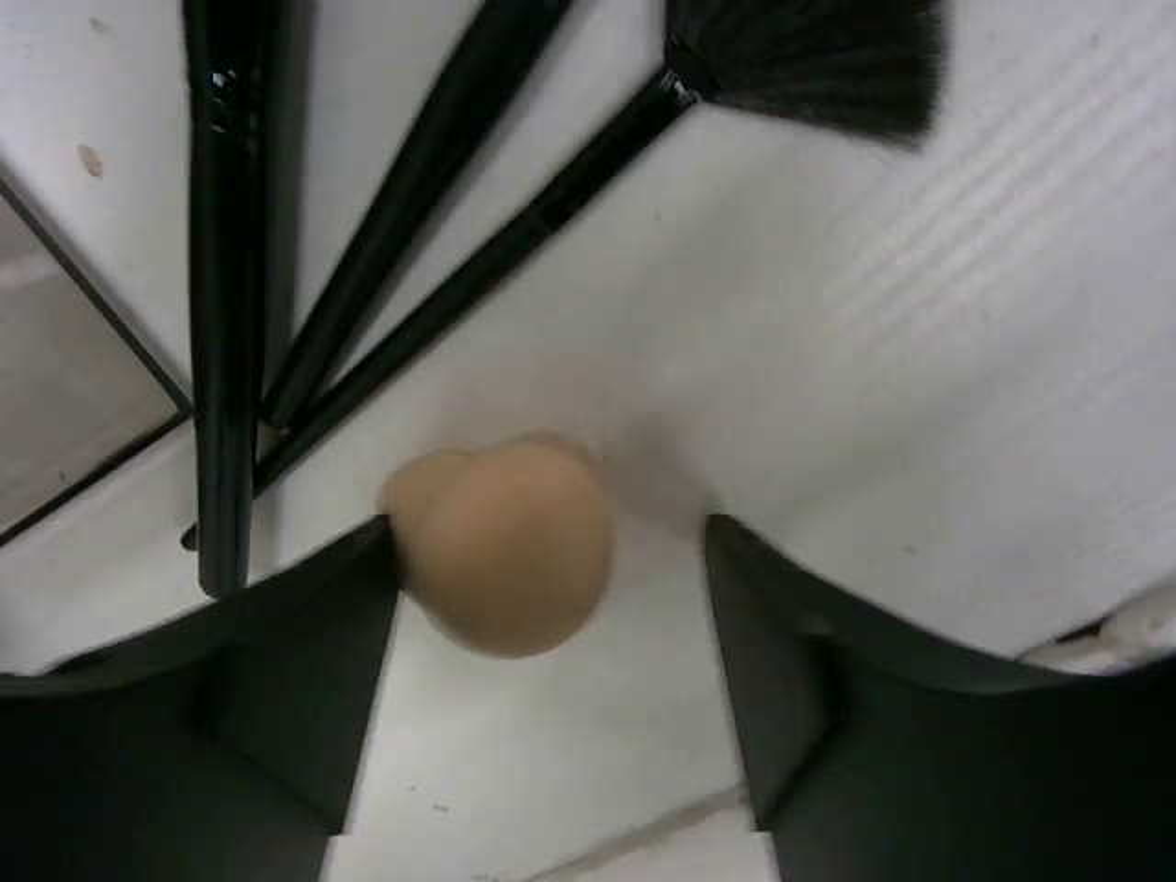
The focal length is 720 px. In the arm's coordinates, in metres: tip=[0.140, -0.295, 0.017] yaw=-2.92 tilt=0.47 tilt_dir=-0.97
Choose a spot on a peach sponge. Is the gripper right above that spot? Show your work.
Peach sponge: pixel (500, 548)
Where the gripper would land: (564, 529)
Error right in the picture ≈ -0.006 m
Error up in the picture ≈ 0.011 m (measured parallel to the ground, though from here the point appears below the landing spot)
Picture right, in the arm's axes = (cos(yaw), sin(yaw)) = (cos(-2.92), sin(-2.92)) = (-0.976, -0.220)
Picture up, in the arm's axes = (-sin(yaw), cos(yaw)) = (0.220, -0.976)
Move = error right · picture right + error up · picture up = -0.006 · (-0.976, -0.220) + 0.011 · (0.220, -0.976) = (0.008, -0.009) m
New position = tip + move = (0.140, -0.295) + (0.008, -0.009) = (0.148, -0.304) m
Distance to move = √(0.008² + (-0.009)²) = 0.012 m
Lined up (within 0.02 m)? 0.012 < 0.02, so yes
